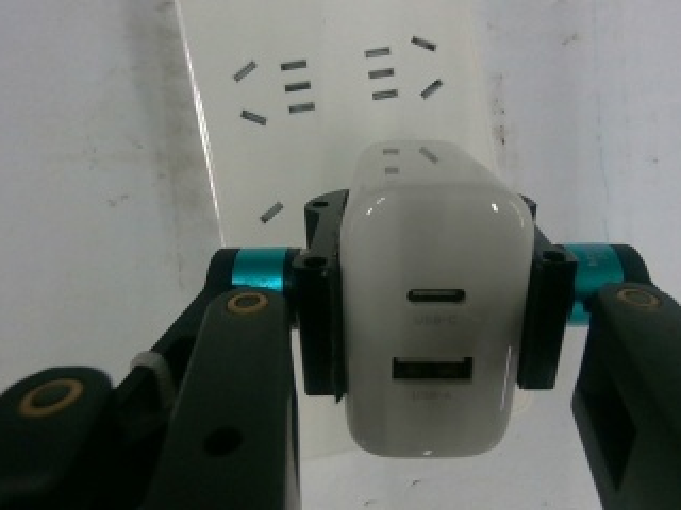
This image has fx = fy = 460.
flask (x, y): can't see any flask
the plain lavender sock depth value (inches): can't see any plain lavender sock
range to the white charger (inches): 3.2
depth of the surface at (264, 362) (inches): 2.5
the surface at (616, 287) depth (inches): 3.0
